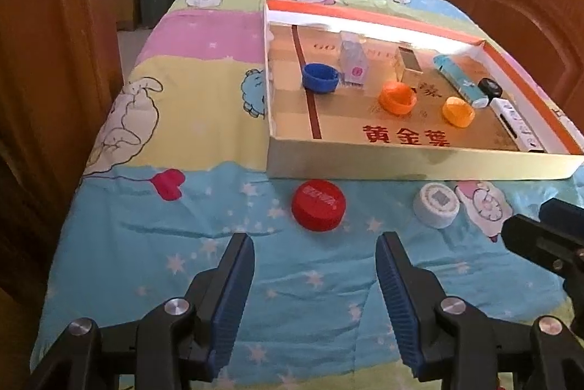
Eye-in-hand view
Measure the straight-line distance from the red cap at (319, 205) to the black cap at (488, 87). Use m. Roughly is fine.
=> Approx. 0.26 m
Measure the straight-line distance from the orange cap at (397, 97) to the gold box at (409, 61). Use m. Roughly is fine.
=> Approx. 0.06 m
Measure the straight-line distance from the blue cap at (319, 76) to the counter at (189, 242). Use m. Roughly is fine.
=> Approx. 0.17 m
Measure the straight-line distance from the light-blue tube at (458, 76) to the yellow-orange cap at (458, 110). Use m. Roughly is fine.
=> Approx. 0.07 m
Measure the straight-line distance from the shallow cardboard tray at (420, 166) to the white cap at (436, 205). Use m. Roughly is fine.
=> Approx. 0.03 m
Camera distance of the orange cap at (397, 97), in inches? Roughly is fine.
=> Approx. 11 in
